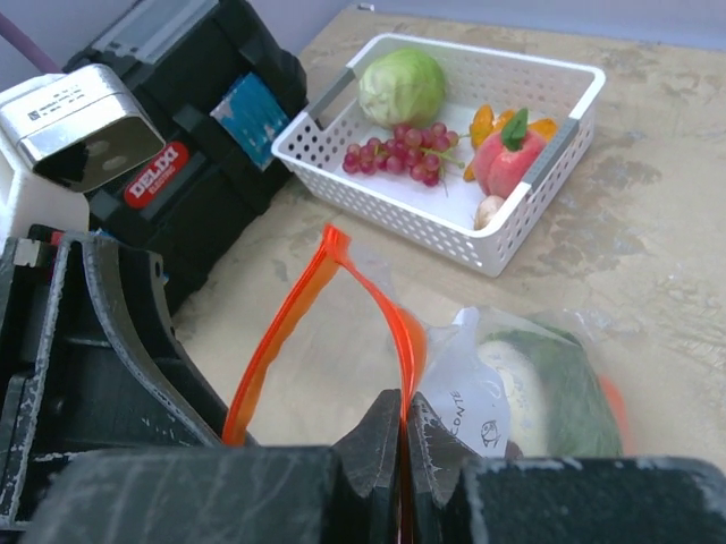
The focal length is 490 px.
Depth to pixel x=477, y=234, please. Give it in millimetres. 388 mm
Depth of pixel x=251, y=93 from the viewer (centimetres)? 53.6 cm
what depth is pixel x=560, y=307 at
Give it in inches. 16.3 in
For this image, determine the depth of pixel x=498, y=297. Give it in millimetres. 443 mm
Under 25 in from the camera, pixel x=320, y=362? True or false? true
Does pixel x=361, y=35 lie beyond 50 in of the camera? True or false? false
